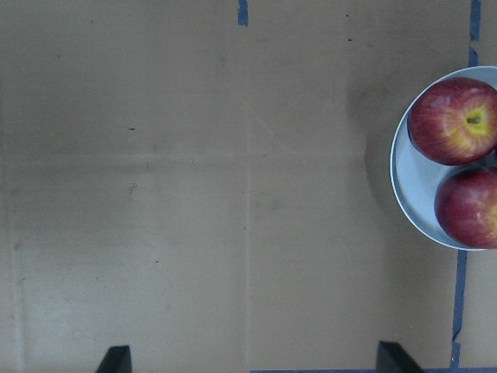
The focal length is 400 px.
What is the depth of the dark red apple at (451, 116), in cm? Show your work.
Physical size ≈ 7.8 cm
Opposite edges: (451, 78), (451, 165)
Size in pixels = 165 − 78 = 87 px
Distance from the camera = focal length × physical size / size in pixels = 400 × 7.8 / 87 = 35.9 cm
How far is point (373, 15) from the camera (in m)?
0.404
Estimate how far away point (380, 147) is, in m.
0.419
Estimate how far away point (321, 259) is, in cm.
43.3
